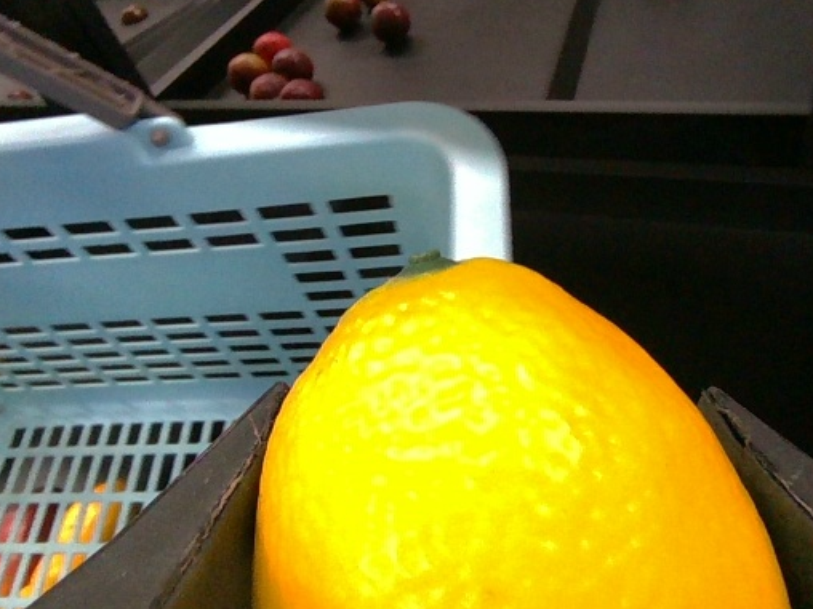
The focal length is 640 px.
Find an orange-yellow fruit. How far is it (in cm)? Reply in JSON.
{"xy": [488, 470], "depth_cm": 6.5}
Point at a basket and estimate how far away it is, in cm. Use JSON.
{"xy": [133, 283], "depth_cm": 29.3}
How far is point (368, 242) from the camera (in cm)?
25.9
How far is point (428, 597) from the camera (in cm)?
6.1
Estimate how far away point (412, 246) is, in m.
0.258
